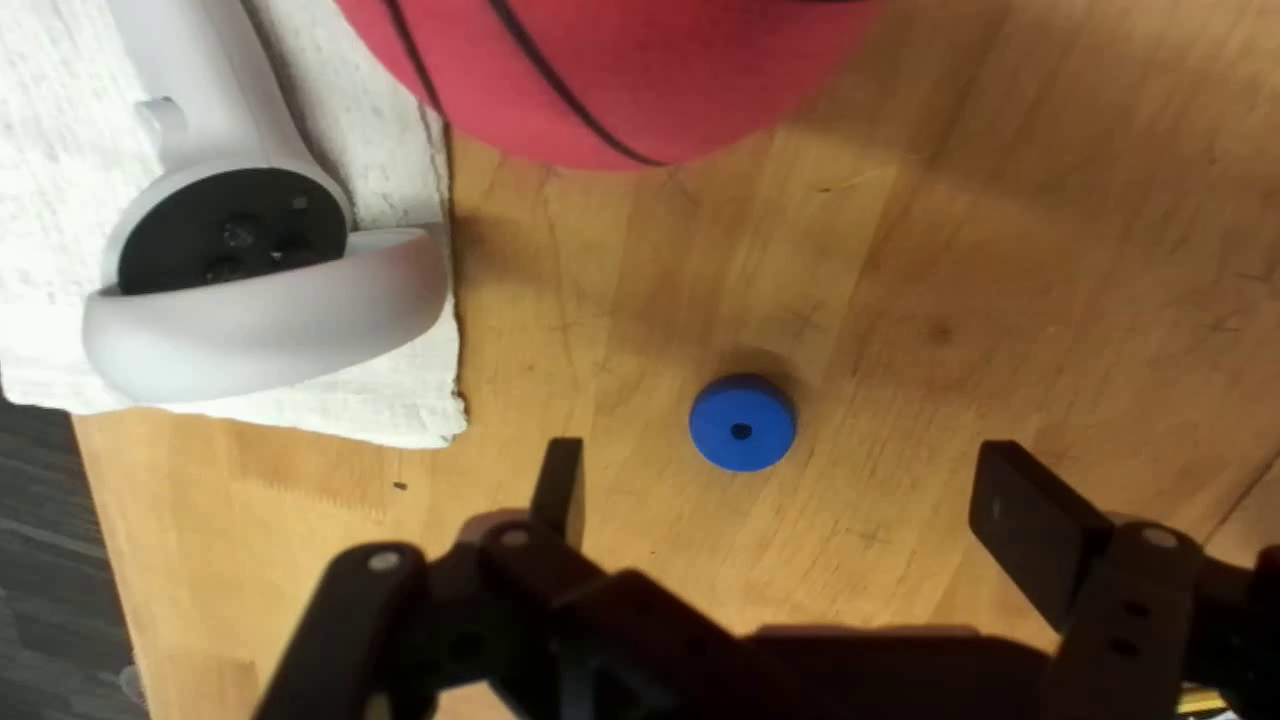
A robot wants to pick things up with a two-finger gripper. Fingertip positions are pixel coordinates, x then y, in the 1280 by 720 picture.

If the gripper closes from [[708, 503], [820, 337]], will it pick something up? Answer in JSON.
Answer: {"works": true}

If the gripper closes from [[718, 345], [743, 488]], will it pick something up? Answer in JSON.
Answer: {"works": true}

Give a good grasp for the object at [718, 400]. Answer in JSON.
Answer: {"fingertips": [[662, 415], [827, 424]]}

